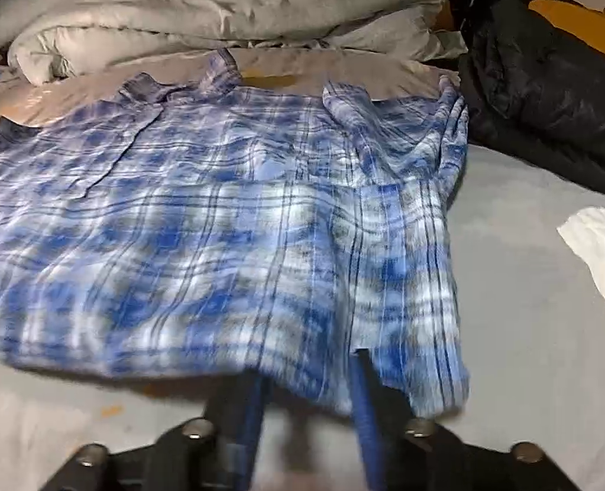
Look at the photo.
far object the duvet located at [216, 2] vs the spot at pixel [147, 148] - the duvet located at [216, 2]
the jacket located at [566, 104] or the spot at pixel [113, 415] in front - the spot at pixel [113, 415]
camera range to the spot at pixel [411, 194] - 0.22 m
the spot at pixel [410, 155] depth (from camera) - 0.30 m
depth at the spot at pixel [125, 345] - 0.14 m
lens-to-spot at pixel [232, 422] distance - 0.08 m
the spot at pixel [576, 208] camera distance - 0.25 m
